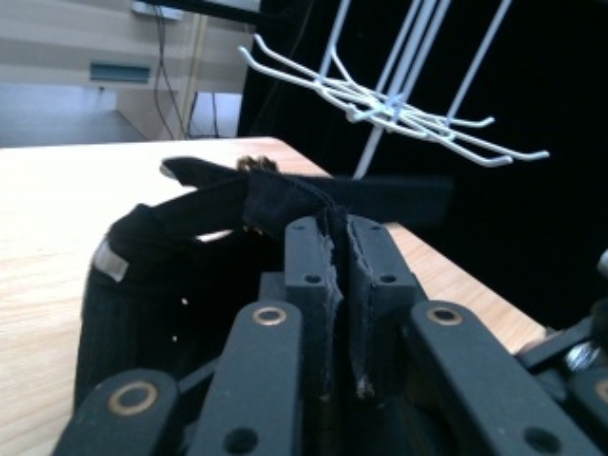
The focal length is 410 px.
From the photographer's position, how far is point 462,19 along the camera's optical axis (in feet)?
3.63

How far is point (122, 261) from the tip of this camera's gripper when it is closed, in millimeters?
102

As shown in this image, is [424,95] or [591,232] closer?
[591,232]

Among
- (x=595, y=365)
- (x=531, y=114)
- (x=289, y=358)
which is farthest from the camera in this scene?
(x=531, y=114)

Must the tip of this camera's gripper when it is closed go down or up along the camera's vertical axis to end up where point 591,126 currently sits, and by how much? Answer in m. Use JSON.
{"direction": "up", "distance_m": 0.245}

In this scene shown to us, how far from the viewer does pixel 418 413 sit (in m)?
0.07

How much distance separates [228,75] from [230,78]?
23 millimetres

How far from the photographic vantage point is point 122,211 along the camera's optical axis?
429 millimetres

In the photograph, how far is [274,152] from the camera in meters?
0.70

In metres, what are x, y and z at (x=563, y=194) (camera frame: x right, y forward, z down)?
(0.657, 1.062, -0.084)

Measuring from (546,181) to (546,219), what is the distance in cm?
9.9

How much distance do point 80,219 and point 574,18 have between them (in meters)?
1.14

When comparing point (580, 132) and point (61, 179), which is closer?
point (61, 179)

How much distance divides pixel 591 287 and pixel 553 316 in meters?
0.12

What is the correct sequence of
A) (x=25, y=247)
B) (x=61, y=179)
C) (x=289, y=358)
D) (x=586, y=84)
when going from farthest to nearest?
(x=586, y=84)
(x=61, y=179)
(x=25, y=247)
(x=289, y=358)

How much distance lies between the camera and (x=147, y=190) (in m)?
0.47

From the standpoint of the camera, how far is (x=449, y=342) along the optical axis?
0.214ft

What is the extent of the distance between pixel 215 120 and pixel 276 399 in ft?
6.02

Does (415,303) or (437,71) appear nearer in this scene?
(415,303)

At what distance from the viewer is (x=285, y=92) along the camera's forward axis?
4.726ft

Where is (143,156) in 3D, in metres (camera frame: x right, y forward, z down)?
(-0.214, 0.541, -0.095)

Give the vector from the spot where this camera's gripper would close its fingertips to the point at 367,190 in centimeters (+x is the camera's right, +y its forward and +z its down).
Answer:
(1.6, 3.3, -1.5)

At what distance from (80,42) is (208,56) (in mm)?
470

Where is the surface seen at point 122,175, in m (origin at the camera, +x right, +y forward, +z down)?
(-0.218, 0.487, -0.063)

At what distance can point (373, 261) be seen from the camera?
8.9 cm

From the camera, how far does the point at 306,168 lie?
68.8cm

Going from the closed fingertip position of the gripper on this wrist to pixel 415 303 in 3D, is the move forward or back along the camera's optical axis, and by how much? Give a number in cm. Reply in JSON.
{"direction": "back", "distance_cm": 3.0}
